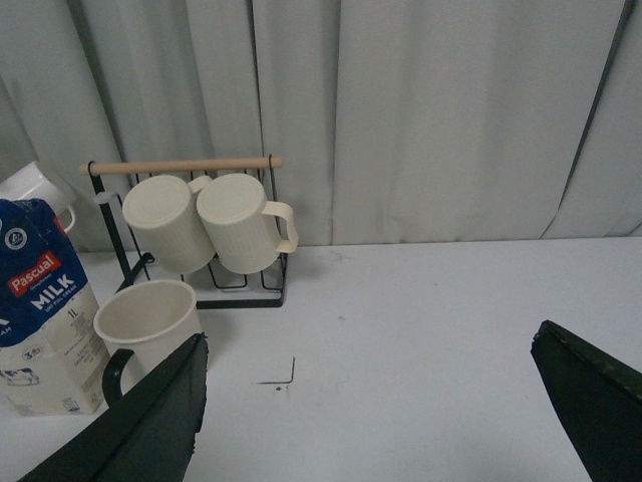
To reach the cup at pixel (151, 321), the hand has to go left.
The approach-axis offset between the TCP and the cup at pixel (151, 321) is 26cm.
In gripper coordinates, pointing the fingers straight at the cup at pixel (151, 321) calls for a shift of 20cm to the left and 22cm down.
